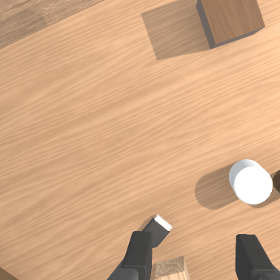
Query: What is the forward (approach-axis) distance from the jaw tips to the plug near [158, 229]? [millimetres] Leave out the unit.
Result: 237
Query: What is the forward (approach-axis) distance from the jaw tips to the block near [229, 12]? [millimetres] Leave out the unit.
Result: 186
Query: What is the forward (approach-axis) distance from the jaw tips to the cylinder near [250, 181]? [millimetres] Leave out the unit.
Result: 208
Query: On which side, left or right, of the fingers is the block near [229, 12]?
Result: right
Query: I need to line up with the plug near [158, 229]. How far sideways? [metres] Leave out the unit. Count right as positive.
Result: -0.030
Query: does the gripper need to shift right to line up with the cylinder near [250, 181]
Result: yes
